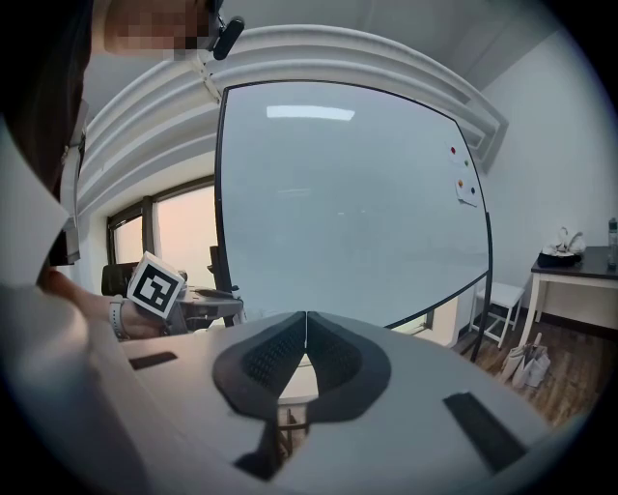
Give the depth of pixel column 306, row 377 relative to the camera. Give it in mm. 876
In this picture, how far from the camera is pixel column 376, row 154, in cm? 39.7
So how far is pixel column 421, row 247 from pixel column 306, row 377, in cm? 116.7
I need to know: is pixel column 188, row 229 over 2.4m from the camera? no
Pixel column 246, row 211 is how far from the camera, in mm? 345
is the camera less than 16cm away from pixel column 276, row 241 no
